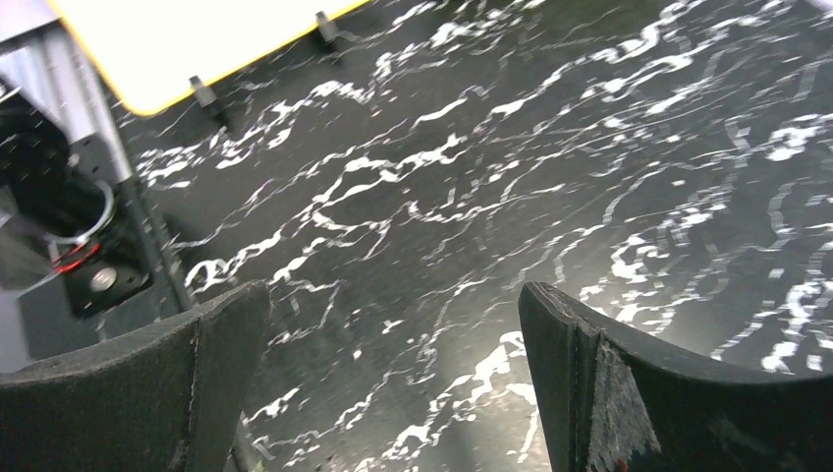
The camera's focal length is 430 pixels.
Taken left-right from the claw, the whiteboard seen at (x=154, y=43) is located 0.243 m left.
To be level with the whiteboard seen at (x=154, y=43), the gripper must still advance 0.335 m.
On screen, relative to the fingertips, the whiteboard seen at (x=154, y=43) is higher.
